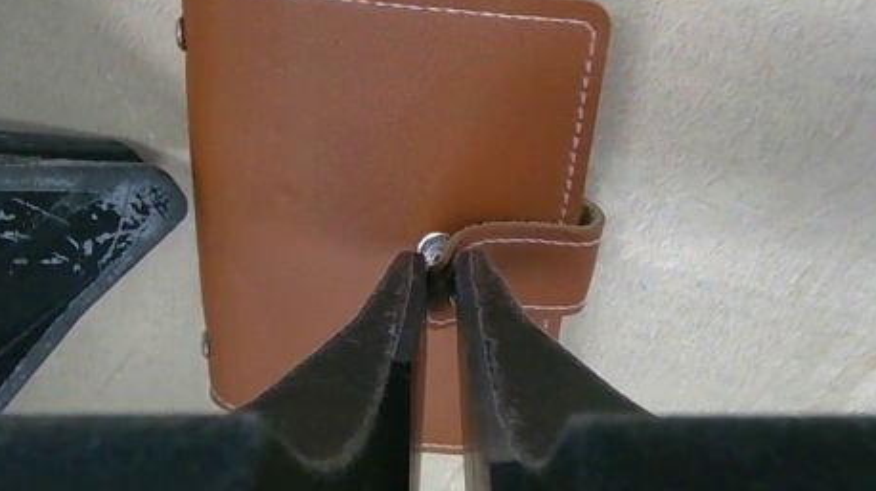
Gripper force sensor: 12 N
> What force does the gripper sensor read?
12 N
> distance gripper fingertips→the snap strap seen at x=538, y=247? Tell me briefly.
That's about 2.0 centimetres.
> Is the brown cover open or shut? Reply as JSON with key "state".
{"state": "shut"}
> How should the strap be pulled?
Hold its end and peel gently.
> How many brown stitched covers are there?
There is one brown stitched cover.
